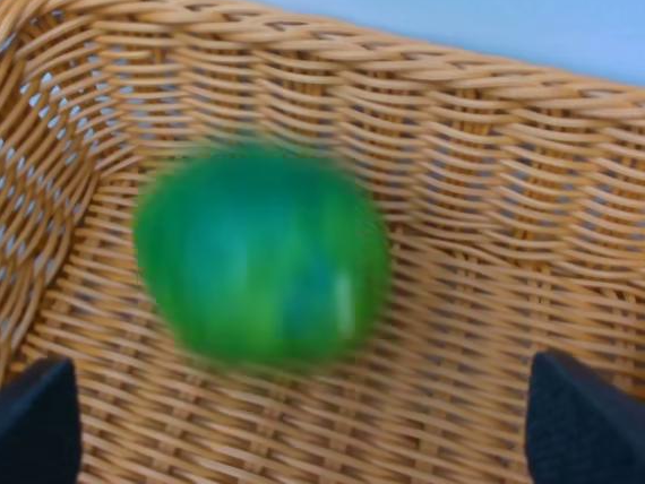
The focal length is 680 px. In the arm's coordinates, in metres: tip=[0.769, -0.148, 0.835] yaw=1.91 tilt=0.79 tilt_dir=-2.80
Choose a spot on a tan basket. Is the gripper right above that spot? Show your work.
Tan basket: pixel (500, 166)
Where the gripper would land: (299, 437)
Gap right in the image ~ 0.060 m
Gap up in the image ~ 0.073 m
Image right, in the arm's axes = (cos(yaw), sin(yaw)) = (cos(1.91), sin(1.91)) = (-0.333, 0.943)
Image up, in the arm's axes = (-sin(yaw), cos(yaw)) = (-0.943, -0.333)
Move = gap right * image right + gap up * image up = 0.060 * (-0.333, 0.943) + 0.073 * (-0.943, -0.333) = (-0.089, 0.032) m
Goal = tip + move = (0.769, -0.148) + (-0.089, 0.032) = (0.680, -0.116) m
Length of the move = sqrt((-0.089)**2 + 0.032**2) = 0.095 m
Lined up (within 0.02 m)? 0.095 >= 0.02, so no
